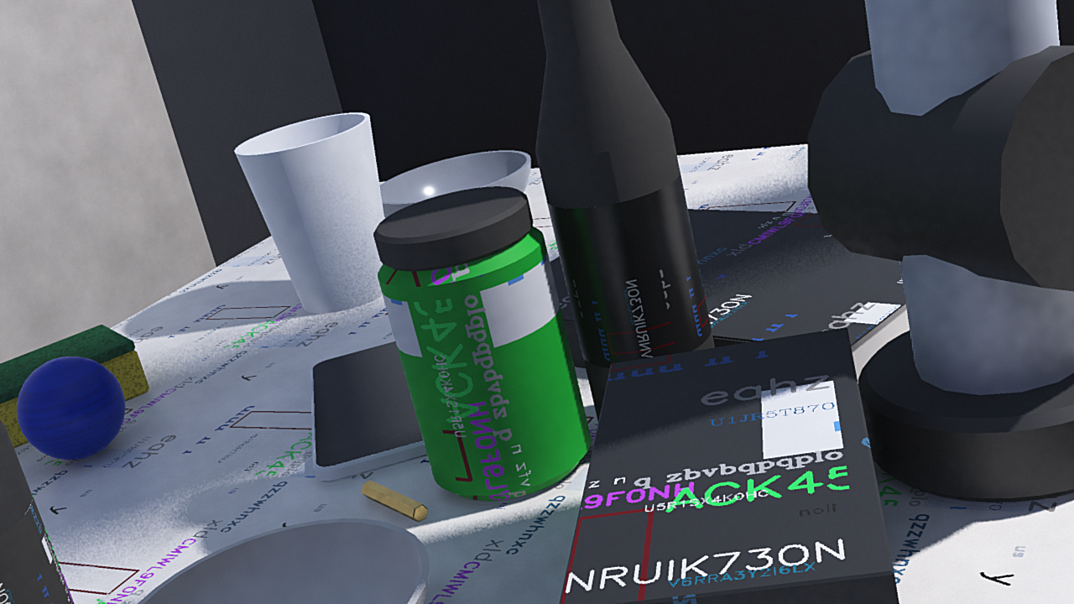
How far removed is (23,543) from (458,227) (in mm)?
223

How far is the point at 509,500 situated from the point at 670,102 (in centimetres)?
348.9

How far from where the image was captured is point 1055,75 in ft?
1.53

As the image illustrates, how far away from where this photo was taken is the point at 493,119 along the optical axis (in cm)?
444.8

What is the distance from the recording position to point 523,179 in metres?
1.00

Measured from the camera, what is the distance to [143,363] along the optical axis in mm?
905

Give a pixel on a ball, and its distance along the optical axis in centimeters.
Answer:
[70,408], 73.8 centimeters

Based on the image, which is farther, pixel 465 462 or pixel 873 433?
pixel 465 462

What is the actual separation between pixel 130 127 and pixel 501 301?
33.02 inches

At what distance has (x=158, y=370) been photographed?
2.905ft

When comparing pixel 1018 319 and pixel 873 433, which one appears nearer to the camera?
pixel 1018 319

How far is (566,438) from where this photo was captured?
60.6 cm

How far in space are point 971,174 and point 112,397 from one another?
1.581 ft

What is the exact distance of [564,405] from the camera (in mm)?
603

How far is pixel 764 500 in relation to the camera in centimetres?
42.7

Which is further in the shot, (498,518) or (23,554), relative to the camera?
(498,518)

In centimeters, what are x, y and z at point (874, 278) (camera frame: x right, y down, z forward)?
(16.5, -1.1, 68.0)

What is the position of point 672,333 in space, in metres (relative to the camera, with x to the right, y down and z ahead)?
(0.059, 0.014, 0.605)
